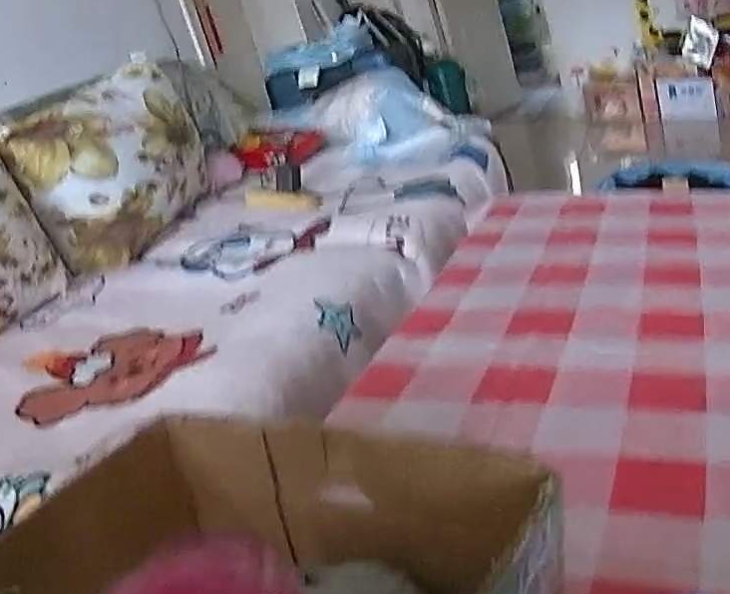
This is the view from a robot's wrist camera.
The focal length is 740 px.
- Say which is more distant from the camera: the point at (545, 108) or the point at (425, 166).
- The point at (545, 108).
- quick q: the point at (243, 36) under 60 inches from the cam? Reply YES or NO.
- NO.
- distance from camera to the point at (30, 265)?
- Approximately 45.6 inches.
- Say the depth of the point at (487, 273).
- Approximately 28.6 inches.
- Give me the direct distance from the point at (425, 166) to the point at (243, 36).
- Approximately 63.9 inches.
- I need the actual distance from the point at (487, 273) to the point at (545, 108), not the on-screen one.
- Approximately 159.4 inches.
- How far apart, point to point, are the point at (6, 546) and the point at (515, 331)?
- Approximately 16.7 inches.
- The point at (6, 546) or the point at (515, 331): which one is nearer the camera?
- The point at (6, 546).
